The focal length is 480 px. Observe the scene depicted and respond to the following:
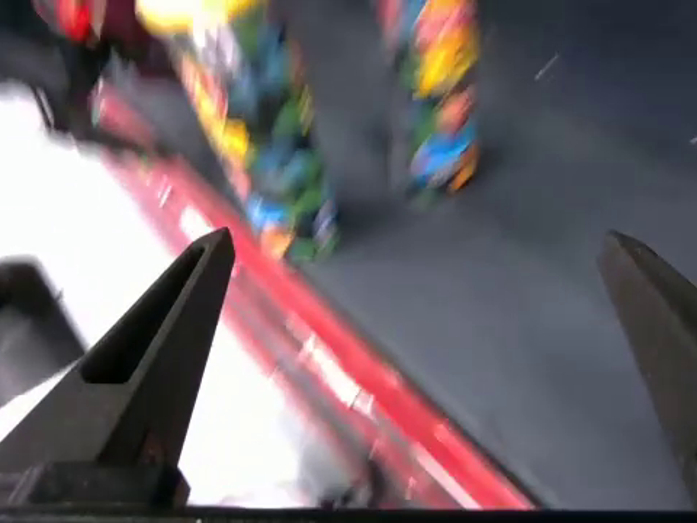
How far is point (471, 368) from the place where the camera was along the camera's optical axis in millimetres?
311

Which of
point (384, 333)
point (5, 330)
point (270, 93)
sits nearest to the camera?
point (270, 93)

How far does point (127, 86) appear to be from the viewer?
1.971 feet

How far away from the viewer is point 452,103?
314 mm

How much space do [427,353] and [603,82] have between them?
29.8 centimetres

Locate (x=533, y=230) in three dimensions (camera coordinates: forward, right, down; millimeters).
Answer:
(370, 147, -24)

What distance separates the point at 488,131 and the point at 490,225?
0.382 feet

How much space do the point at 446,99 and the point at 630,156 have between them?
0.674 ft

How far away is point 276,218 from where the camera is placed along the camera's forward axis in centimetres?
33.1

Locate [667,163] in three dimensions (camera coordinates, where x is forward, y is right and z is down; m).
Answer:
(0.390, 0.272, -0.084)

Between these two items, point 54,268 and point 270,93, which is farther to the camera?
point 54,268

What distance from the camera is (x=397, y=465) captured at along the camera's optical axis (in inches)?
12.47

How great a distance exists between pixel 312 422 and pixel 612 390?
0.206 meters

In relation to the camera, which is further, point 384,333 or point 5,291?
point 5,291

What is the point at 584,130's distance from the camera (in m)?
0.428

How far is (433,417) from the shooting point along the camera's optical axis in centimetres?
29.9

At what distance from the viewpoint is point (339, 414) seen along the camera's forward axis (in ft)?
1.144

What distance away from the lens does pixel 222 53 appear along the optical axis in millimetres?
230

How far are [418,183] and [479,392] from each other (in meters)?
0.171

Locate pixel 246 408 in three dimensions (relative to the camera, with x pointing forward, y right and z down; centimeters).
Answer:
(38.2, -8.0, 11.7)

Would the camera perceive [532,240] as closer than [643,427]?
No

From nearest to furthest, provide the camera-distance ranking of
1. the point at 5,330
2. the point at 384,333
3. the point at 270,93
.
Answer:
the point at 270,93 < the point at 384,333 < the point at 5,330

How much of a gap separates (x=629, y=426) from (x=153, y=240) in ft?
1.555
